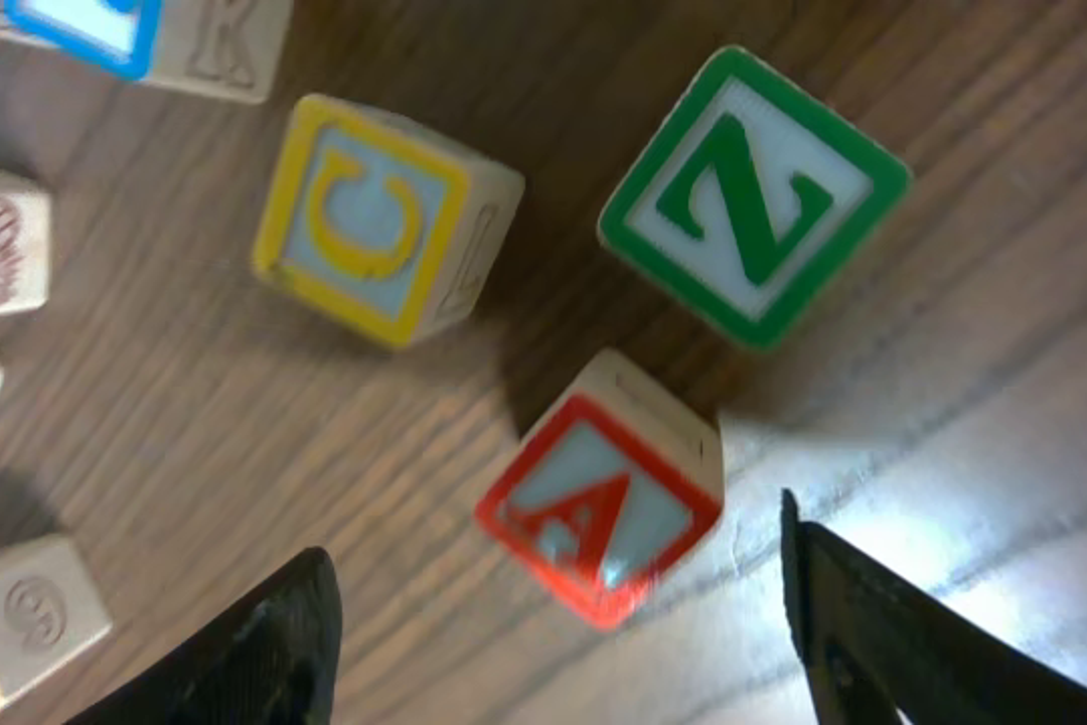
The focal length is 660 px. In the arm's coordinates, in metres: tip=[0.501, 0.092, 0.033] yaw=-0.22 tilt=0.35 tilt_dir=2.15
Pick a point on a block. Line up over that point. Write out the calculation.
Block: pixel (759, 190)
Spot straight below the gripper: (558, 571)
Error right in the picture ≈ 0.026 m
Error up in the picture ≈ 0.057 m
Picture right, in the arm's axes = (cos(yaw), sin(yaw)) = (cos(-0.22), sin(-0.22)) = (0.976, -0.218)
Picture up, in the arm's axes = (-sin(yaw), cos(yaw)) = (0.218, 0.976)
Move = error right · picture right + error up · picture up = 0.026 · (0.976, -0.218) + 0.057 · (0.218, 0.976) = (0.038, 0.050) m
New position = tip + move = (0.501, 0.092) + (0.038, 0.050) = (0.539, 0.142) m
Length of the move = √(0.038² + 0.050²) = 0.063 m
Lined up before the move (within 0.02 m)? 0.063 ≥ 0.02, so no
